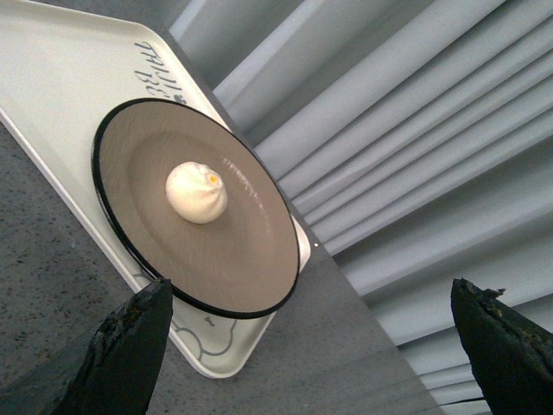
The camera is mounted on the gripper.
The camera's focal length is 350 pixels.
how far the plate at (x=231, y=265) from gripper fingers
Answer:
0.218 m
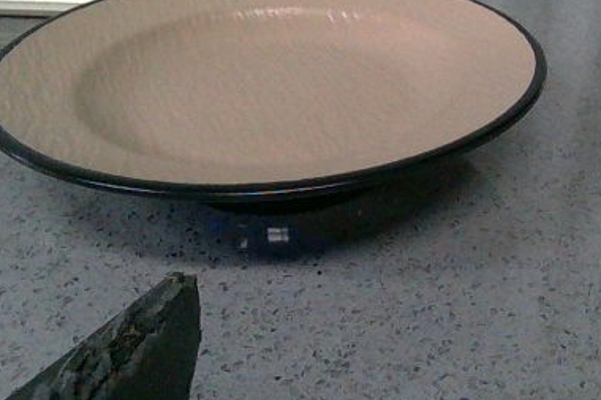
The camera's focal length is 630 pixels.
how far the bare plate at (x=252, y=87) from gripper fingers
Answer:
0.215 m
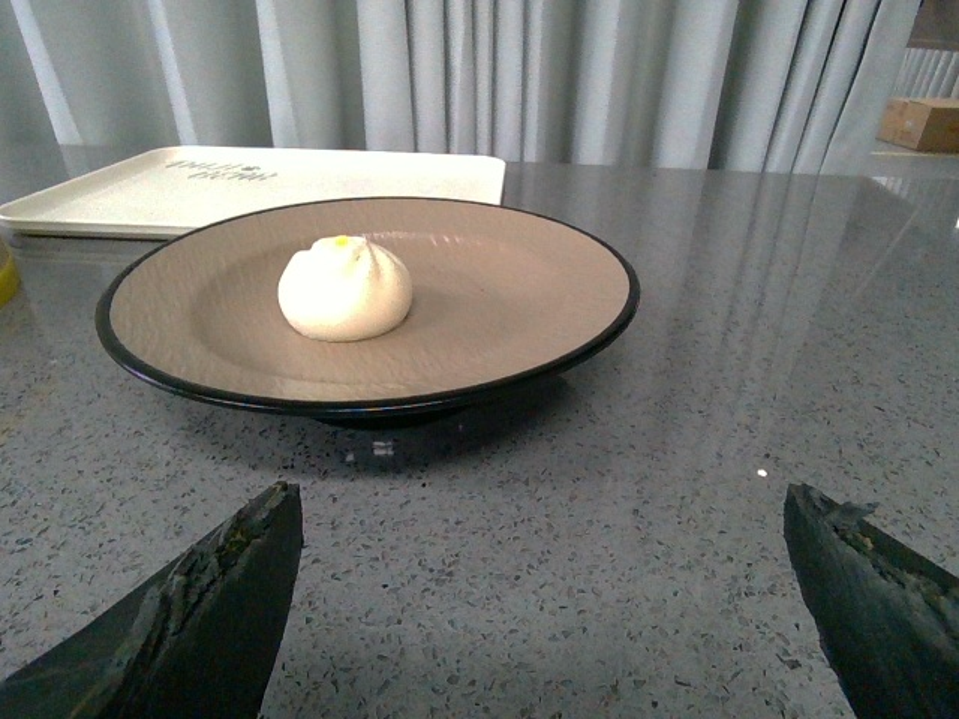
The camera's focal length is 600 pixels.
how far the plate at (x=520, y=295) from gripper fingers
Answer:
0.200 m
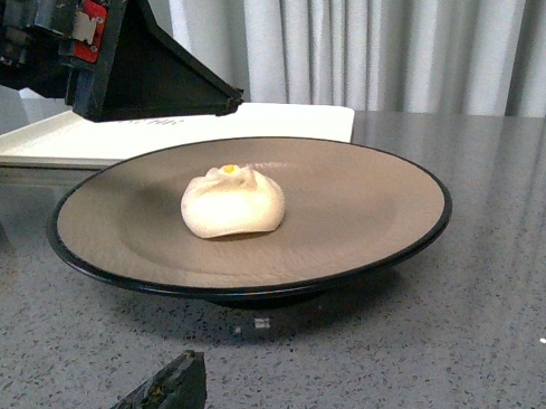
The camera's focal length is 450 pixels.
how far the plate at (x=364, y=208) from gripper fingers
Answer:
0.202 m
